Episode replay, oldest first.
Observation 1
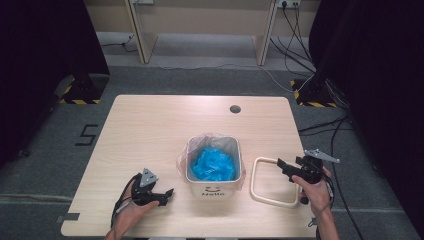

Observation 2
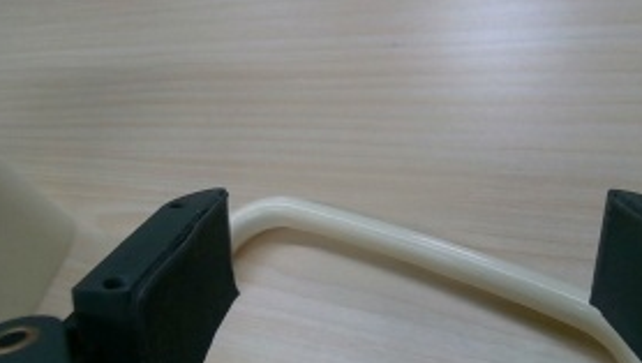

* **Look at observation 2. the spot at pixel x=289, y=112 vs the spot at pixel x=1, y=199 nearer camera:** The spot at pixel x=1, y=199
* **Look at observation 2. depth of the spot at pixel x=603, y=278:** 9.0 cm
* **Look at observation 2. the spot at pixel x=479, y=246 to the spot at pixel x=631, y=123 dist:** 7.8 cm
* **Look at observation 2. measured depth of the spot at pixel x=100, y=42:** 34.6 cm
